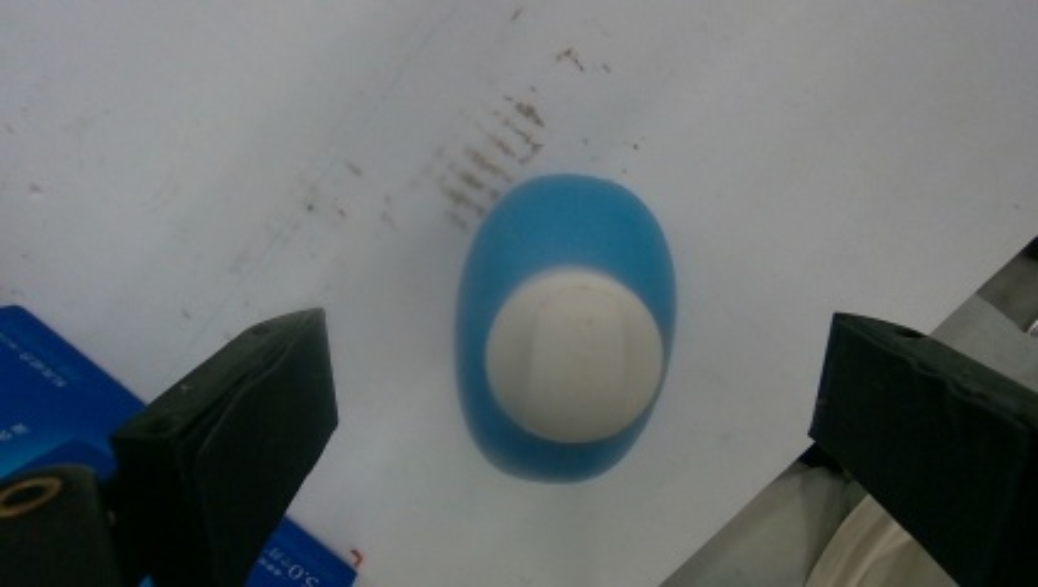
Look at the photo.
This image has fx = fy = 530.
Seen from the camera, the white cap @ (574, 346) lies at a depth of 4 inches.
